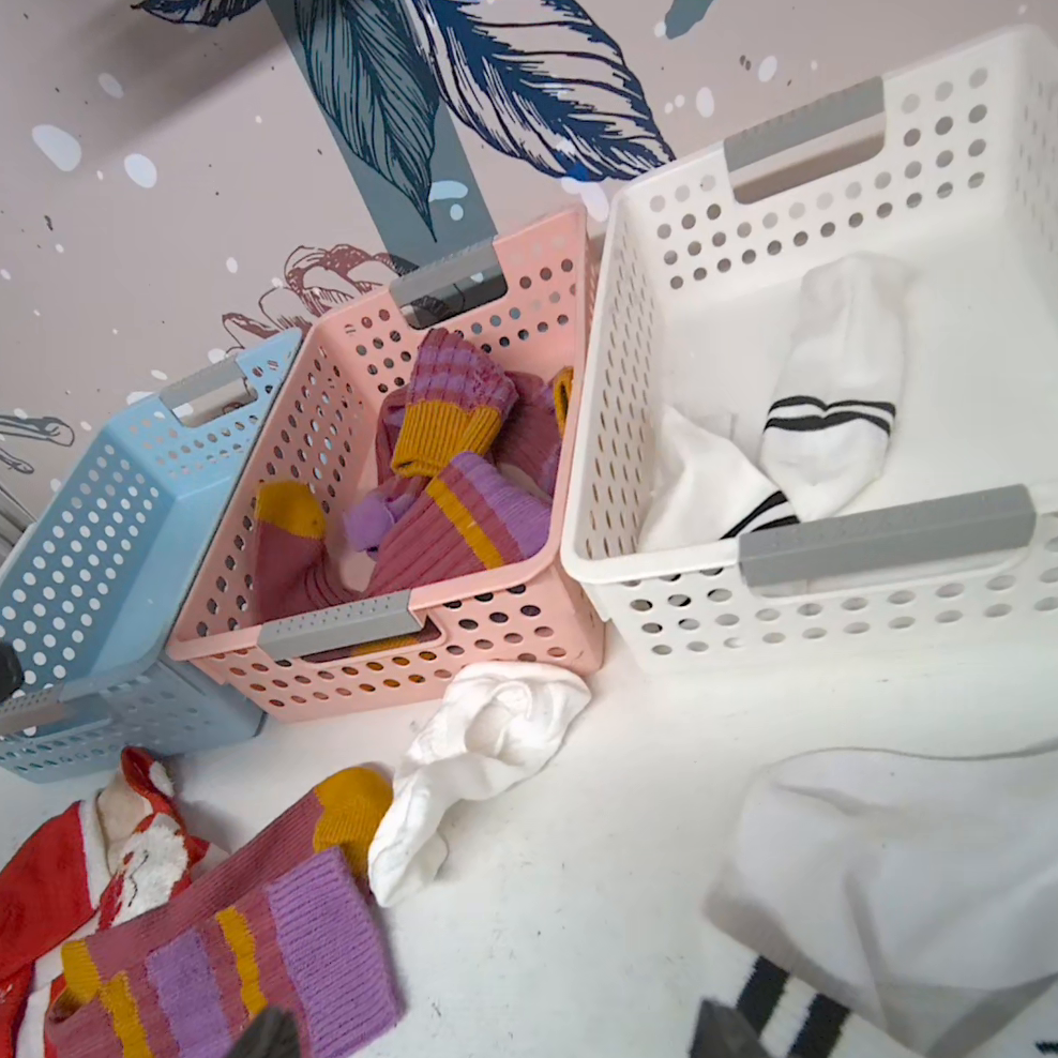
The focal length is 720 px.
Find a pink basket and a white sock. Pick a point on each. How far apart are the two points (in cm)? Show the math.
Pink basket: at (516, 613), depth ≈ 30.3 cm
White sock: at (830, 420), depth ≈ 33.8 cm
Gap across the image ≈ 17.1 cm
Depth gap = 33.8 − 30.3 = 3.5 cm
Distance = √(gap across the image² + depth gap²) = √(17.1² + 3.5²) = 17.5 cm
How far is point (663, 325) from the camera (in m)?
0.465
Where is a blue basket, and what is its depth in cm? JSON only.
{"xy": [88, 590], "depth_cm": 55.2}
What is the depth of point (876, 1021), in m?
0.210
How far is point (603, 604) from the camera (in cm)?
28.4
